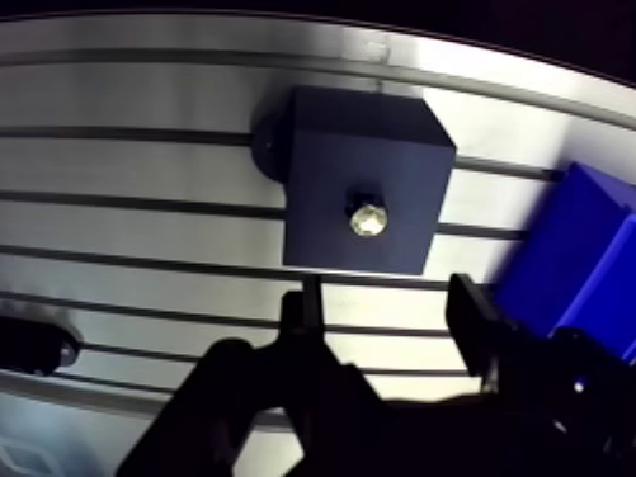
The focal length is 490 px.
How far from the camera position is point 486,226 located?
1.055 ft

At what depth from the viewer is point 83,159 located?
0.283 meters

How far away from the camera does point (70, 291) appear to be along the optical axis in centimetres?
34.8

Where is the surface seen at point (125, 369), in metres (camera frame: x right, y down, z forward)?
(-0.172, 0.118, 0.402)

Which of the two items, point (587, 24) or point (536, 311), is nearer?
point (536, 311)

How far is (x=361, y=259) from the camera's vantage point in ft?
0.806

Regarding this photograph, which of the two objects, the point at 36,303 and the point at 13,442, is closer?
the point at 36,303

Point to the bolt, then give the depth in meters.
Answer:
[366, 218], 0.223 meters

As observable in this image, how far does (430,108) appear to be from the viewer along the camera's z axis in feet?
0.893

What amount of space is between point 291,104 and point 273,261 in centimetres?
11.7

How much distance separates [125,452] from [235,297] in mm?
266

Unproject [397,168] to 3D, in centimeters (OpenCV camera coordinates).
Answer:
(3.6, -3.2, 21.7)

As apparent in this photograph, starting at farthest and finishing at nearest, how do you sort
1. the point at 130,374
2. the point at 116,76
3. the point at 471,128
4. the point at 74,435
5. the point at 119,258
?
1. the point at 74,435
2. the point at 130,374
3. the point at 119,258
4. the point at 471,128
5. the point at 116,76

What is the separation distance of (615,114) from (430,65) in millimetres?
141

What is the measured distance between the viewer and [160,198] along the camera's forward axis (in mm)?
302

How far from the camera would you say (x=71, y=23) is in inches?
9.16

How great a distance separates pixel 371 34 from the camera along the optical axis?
24.7 centimetres

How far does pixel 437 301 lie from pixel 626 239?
0.539ft

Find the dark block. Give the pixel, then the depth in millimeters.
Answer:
(330,159), 214 millimeters
